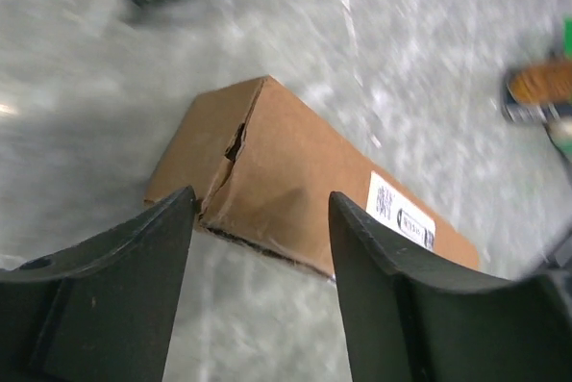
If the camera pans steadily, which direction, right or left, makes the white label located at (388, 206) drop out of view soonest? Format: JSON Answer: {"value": "left"}
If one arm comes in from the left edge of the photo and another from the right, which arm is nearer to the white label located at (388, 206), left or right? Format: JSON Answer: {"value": "right"}
